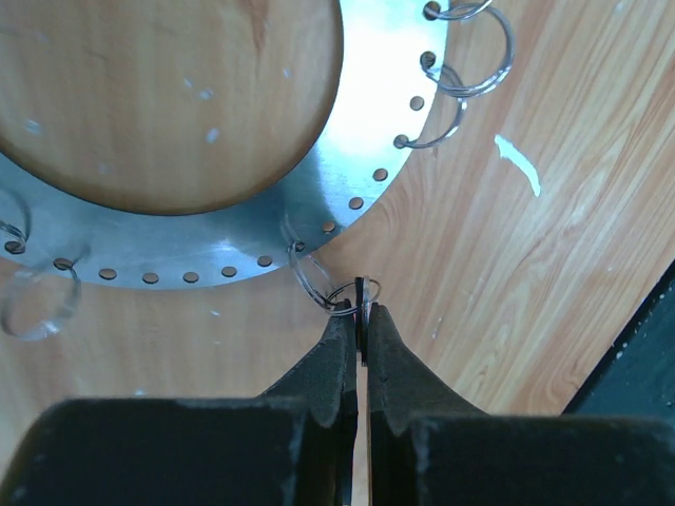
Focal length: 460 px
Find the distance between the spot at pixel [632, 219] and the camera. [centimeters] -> About 18.3 centimeters.
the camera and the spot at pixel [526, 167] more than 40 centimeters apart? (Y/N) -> N.
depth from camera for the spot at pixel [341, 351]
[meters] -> About 0.099 meters.
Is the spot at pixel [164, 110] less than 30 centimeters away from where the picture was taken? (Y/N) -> Y.
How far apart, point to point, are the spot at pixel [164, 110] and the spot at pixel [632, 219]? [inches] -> About 7.1 inches.
